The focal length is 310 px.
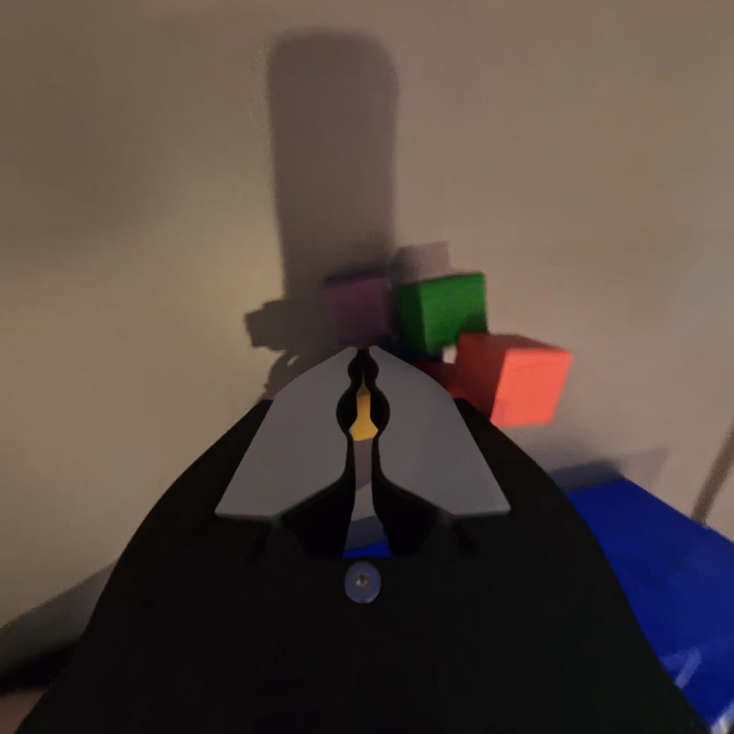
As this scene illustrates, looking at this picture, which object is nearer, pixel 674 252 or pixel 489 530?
pixel 489 530

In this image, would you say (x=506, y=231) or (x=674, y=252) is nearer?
(x=506, y=231)

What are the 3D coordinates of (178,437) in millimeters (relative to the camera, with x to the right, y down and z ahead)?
(-97, 37, 159)

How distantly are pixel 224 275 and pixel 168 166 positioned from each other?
42 millimetres

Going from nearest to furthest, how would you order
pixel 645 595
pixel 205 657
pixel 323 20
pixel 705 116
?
pixel 205 657, pixel 323 20, pixel 705 116, pixel 645 595

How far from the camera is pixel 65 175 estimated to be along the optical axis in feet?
0.36

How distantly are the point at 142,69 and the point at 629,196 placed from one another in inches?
8.29

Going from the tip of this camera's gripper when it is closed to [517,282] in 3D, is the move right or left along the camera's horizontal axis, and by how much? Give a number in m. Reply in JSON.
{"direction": "right", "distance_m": 0.080}

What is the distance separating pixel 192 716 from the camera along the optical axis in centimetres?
3.8

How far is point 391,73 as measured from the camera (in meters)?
0.12

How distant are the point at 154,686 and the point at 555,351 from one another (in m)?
0.11

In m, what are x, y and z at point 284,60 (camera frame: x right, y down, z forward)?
(-0.029, -0.108, 0.108)

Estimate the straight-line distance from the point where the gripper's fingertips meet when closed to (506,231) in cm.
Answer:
9.0

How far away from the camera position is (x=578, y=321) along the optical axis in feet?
0.58

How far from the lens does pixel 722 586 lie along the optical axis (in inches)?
6.47

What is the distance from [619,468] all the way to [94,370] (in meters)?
0.35

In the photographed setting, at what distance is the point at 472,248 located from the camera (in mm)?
148

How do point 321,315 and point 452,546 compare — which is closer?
point 452,546

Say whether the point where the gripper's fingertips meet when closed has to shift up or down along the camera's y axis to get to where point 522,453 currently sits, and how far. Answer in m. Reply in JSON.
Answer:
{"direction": "down", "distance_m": 0.028}

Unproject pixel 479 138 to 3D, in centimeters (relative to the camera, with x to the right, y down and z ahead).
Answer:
(4.7, -9.6, 13.0)

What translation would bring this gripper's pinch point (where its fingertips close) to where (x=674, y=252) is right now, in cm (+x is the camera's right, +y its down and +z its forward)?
(17.1, -5.7, 2.5)

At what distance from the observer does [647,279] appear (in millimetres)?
175

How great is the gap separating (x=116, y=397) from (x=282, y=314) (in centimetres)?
8.7

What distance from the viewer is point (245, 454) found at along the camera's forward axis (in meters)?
0.08

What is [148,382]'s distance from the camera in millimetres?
145

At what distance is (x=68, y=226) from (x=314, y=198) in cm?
9.3

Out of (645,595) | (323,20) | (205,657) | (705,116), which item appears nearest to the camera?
(205,657)
